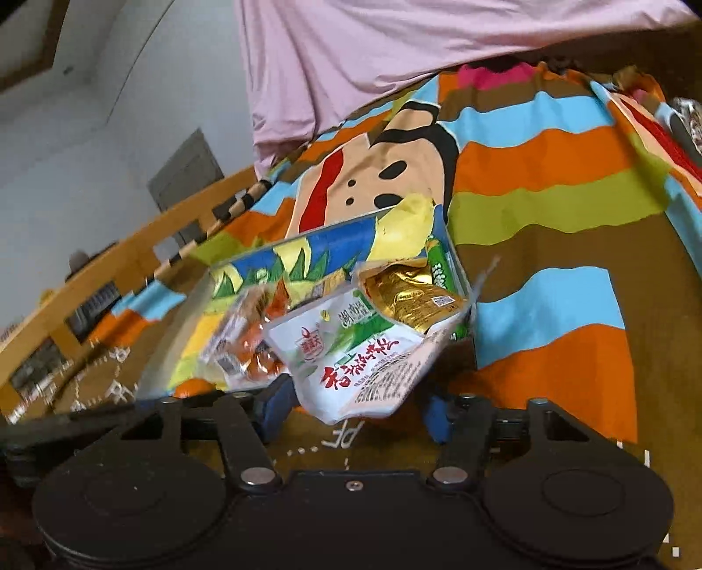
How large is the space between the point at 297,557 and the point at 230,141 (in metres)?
1.589

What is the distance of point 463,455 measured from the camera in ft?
0.206

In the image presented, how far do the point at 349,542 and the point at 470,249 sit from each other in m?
0.287

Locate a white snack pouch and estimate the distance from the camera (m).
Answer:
(351, 351), 0.145 m

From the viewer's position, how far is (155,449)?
5.7 centimetres

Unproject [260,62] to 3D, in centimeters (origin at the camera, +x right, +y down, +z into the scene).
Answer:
(-28.4, -72.6, 76.6)

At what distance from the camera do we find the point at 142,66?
1239mm

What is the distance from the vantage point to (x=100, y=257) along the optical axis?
20.94 inches

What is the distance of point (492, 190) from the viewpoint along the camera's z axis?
1.069ft

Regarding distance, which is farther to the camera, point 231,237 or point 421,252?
point 231,237

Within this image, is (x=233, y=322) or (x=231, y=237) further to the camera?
(x=231, y=237)

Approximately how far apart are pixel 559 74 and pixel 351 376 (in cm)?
57.2

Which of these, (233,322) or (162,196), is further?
(162,196)

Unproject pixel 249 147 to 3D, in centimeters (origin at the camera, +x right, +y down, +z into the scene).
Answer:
(-46.0, -68.0, 127.2)

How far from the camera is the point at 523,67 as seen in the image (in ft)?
1.257

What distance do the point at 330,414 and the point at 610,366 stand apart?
0.447 ft

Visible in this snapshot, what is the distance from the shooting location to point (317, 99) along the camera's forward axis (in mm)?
784

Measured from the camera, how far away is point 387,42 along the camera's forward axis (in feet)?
1.817
